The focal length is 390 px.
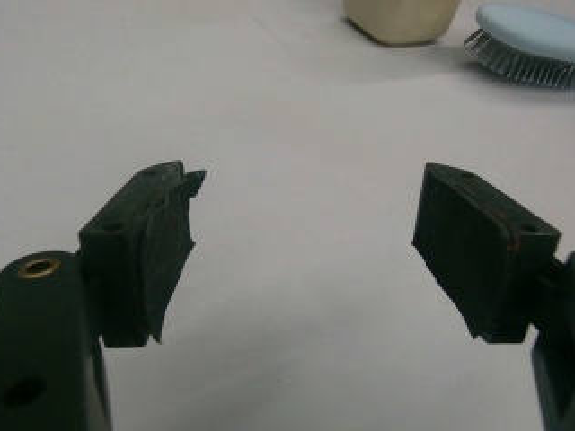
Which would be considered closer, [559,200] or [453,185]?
[453,185]

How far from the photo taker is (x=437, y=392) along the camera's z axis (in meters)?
0.14

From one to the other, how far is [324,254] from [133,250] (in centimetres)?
10.9

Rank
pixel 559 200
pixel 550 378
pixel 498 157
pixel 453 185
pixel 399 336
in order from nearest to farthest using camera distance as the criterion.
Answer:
1. pixel 550 378
2. pixel 453 185
3. pixel 399 336
4. pixel 559 200
5. pixel 498 157

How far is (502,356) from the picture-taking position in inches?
5.91

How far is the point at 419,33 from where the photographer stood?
333mm

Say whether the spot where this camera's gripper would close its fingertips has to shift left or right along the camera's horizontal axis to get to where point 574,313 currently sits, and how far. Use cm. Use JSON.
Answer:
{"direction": "right", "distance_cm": 4.5}

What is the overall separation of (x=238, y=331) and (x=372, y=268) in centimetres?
6.5

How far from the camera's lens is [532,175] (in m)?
0.24

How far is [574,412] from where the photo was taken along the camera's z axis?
0.06m

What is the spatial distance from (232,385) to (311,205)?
0.09 metres

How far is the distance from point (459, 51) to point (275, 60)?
17.8cm

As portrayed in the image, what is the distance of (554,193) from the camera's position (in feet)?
0.74

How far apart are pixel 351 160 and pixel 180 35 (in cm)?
18.2

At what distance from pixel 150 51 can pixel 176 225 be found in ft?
0.75

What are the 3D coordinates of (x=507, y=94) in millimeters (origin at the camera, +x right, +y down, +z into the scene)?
(173, -96, 307)

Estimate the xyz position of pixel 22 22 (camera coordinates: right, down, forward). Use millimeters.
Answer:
(-195, -142, 282)

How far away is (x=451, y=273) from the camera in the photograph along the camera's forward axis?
0.10 m

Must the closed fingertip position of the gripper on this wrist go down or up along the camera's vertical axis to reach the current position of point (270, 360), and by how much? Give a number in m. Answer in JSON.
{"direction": "down", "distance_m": 0.055}

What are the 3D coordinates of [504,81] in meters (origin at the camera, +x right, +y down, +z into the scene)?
(0.180, -0.111, 0.323)

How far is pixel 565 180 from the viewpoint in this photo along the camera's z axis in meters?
0.24

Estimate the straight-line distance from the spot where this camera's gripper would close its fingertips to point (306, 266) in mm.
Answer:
65

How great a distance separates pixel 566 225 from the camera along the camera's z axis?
0.686ft

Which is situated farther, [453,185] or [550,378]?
[453,185]

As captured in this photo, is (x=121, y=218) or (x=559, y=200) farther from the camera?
(x=559, y=200)

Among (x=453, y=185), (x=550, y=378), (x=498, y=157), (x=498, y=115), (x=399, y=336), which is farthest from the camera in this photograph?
(x=498, y=115)

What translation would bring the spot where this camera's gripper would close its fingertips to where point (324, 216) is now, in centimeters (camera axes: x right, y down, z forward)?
(1.4, 0.5, 8.1)
